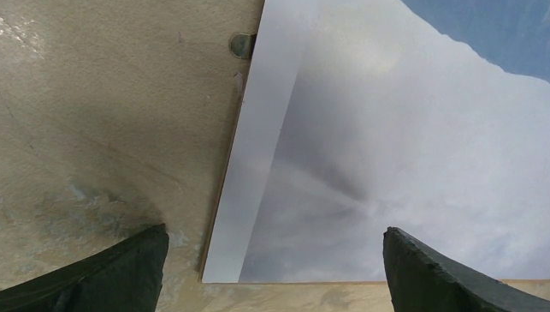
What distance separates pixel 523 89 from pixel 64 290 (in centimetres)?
17.5

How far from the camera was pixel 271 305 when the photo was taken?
189mm

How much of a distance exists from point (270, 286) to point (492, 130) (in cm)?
12.6

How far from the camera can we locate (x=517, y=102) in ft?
0.496

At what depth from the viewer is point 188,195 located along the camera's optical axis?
0.470ft

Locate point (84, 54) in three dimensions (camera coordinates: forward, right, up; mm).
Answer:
(111, -55, 29)

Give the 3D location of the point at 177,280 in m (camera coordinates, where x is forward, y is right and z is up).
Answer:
(0.165, -0.044, -0.056)

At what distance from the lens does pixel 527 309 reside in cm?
6.5

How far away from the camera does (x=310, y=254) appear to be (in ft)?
0.559

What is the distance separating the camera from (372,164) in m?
0.151

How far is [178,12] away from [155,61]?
16 mm

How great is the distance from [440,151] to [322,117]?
0.059 metres

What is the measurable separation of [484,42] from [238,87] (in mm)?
93

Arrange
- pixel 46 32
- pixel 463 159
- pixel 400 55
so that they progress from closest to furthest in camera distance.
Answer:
pixel 46 32, pixel 400 55, pixel 463 159

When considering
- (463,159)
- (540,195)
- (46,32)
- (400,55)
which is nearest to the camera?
(46,32)

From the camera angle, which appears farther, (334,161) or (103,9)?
(334,161)

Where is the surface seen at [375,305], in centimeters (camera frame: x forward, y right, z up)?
(21.1, 6.0, -8.9)

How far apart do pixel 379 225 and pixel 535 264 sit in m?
0.134

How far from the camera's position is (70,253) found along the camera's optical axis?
0.475ft

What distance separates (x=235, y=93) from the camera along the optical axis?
127mm

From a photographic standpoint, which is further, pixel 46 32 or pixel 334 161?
pixel 334 161

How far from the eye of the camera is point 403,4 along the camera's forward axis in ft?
0.395

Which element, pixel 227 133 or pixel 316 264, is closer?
pixel 227 133
